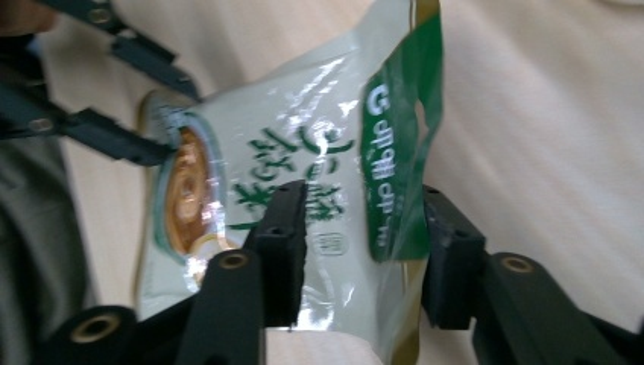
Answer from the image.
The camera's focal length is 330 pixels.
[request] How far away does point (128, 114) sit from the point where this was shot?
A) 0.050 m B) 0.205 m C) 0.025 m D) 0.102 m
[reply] B)
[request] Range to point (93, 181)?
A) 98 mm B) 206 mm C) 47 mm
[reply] B)
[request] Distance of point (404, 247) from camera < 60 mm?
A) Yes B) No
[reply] B)
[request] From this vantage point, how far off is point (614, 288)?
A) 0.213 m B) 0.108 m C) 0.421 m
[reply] B)
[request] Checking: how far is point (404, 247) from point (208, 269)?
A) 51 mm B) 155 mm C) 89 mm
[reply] A)
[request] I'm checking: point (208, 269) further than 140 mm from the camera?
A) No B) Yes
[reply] A)
